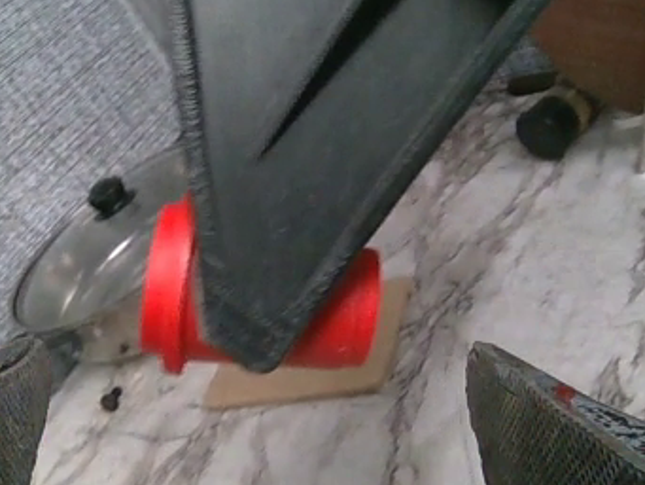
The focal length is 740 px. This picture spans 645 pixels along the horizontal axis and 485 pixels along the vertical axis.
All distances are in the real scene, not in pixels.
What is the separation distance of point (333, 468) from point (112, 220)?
39.4 centimetres

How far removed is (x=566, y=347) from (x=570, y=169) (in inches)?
6.82

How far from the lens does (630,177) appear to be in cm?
50.8

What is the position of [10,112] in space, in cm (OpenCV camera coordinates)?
(-32.0, -13.3, 73.9)

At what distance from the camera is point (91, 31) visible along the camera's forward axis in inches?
32.21

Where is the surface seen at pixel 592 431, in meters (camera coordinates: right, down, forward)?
(0.035, 0.025, 0.098)

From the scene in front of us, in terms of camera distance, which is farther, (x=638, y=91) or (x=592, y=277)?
(x=638, y=91)

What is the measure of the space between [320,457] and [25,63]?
54.0 centimetres

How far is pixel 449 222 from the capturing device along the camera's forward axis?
1.868 feet

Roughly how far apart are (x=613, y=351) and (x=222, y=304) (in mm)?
330

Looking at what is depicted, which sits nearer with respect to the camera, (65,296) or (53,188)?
(65,296)

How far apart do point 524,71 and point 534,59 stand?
0.013 m

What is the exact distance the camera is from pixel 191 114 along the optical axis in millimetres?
121

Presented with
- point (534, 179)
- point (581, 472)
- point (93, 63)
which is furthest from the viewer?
point (93, 63)

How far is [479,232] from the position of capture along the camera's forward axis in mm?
542

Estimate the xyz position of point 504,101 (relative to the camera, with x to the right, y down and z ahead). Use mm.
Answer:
(159, -124, 672)

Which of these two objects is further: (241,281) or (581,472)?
(241,281)

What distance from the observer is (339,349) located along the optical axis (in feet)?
0.459

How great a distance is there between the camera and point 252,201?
121mm

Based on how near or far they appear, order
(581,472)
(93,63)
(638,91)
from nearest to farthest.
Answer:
1. (581,472)
2. (638,91)
3. (93,63)

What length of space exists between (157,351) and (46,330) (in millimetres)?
485

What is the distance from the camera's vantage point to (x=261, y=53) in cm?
12.0

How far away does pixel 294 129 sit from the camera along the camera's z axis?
0.395ft
